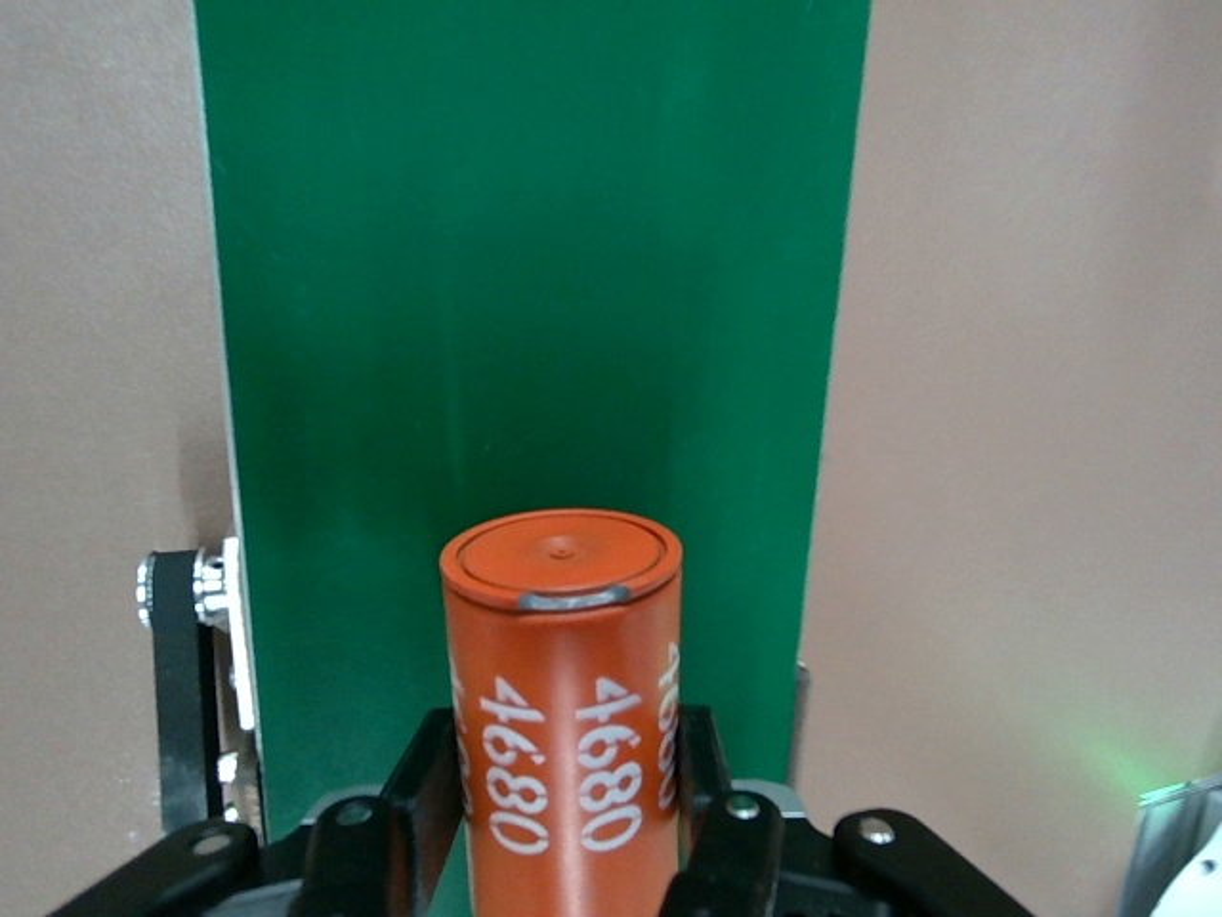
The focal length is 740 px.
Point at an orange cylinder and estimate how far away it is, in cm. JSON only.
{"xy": [562, 597], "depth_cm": 12.6}
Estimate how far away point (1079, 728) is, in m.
0.401
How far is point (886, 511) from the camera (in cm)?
31.6
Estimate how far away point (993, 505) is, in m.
0.338
